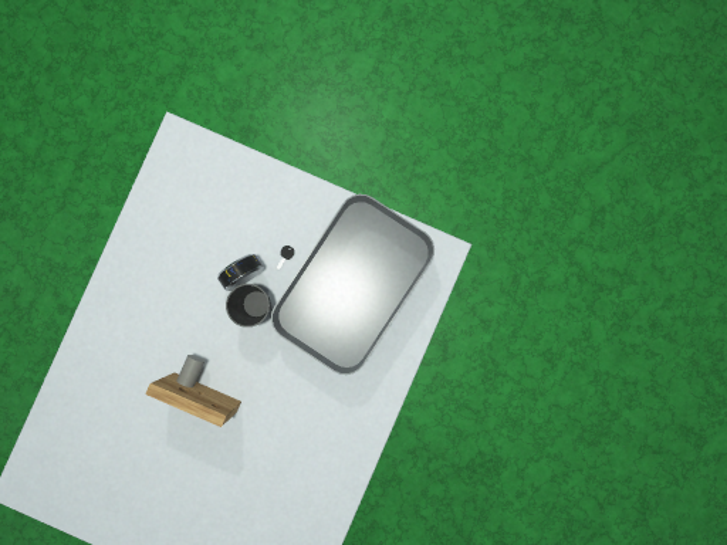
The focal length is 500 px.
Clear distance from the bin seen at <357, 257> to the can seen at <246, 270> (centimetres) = 6.3
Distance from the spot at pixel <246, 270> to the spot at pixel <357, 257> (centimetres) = 21.9
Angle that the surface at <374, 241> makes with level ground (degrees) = 0
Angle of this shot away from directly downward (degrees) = 2
